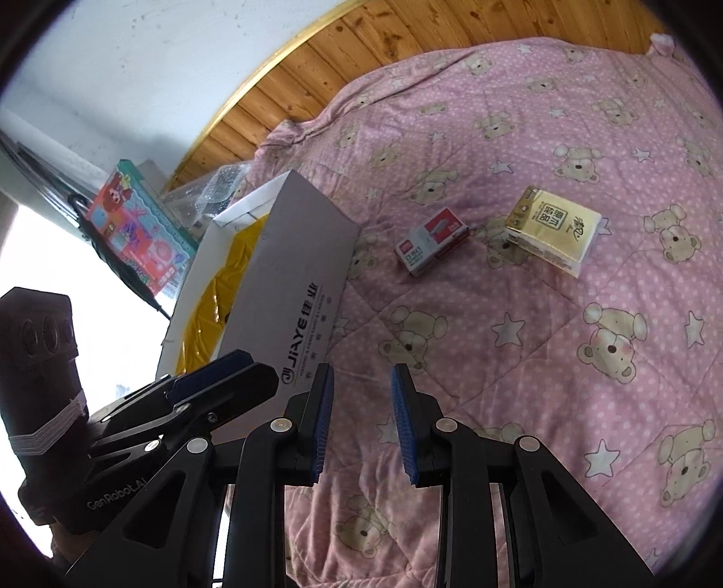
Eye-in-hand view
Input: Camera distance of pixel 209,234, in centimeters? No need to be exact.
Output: 40 cm.
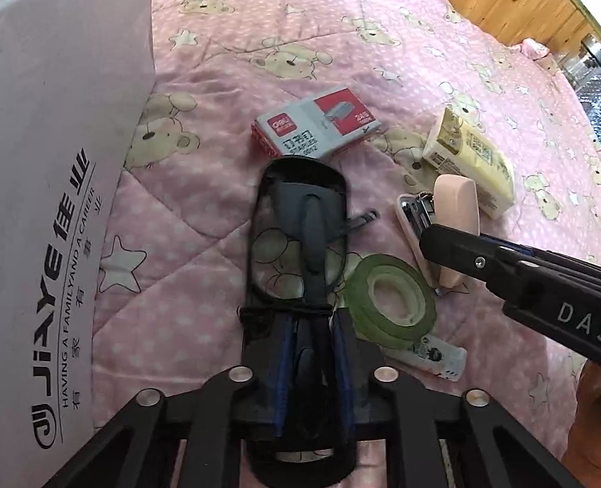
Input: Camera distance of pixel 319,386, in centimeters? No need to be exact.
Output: 10 cm.
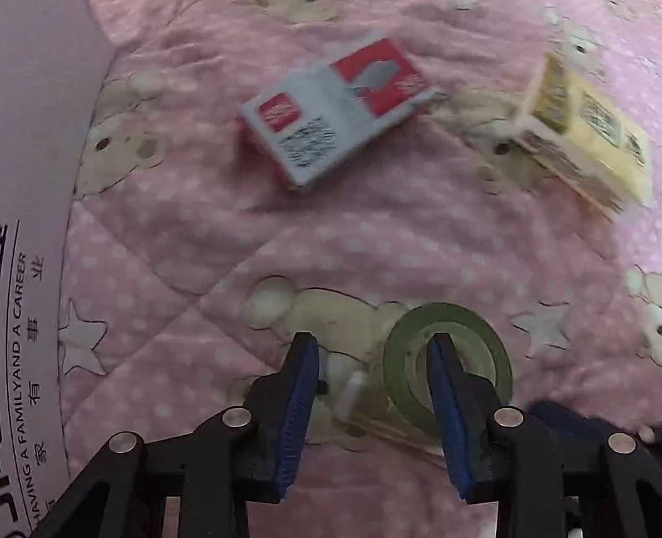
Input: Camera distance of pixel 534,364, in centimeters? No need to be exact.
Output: 13 cm.
